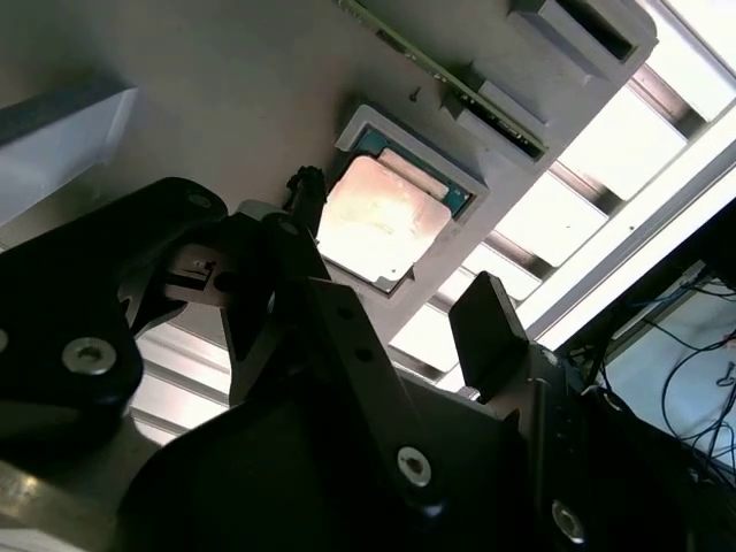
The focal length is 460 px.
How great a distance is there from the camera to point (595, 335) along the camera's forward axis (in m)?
1.139

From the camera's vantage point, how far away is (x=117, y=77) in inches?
6.17

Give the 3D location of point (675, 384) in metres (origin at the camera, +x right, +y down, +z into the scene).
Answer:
(0.855, 0.311, 1.246)

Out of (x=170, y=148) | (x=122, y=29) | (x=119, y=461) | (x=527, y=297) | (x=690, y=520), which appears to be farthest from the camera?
(x=527, y=297)

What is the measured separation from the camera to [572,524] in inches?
2.67

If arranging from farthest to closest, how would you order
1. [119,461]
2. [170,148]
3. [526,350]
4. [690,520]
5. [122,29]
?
[170,148], [122,29], [526,350], [690,520], [119,461]

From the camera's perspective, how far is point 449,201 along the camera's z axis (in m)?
0.170

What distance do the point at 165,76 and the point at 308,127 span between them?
0.052 m

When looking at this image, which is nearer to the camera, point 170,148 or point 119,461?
point 119,461

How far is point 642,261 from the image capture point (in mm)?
206

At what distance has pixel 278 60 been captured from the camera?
0.155 metres

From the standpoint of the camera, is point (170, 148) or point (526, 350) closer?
point (526, 350)

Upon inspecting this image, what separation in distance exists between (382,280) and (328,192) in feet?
0.138

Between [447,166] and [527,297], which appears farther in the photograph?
[527,297]

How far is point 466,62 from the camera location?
0.153 meters

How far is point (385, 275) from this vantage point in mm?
184

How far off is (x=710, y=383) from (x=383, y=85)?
4.887 feet

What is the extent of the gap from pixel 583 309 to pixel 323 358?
0.593 ft

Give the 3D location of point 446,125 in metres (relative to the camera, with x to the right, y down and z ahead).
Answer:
(0.029, -0.053, 0.166)

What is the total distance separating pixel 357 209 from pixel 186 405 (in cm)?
16.5

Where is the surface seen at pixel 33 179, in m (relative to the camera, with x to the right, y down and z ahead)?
(-0.093, -0.026, 0.125)

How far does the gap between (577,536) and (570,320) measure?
0.572ft

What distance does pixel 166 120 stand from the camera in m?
0.165
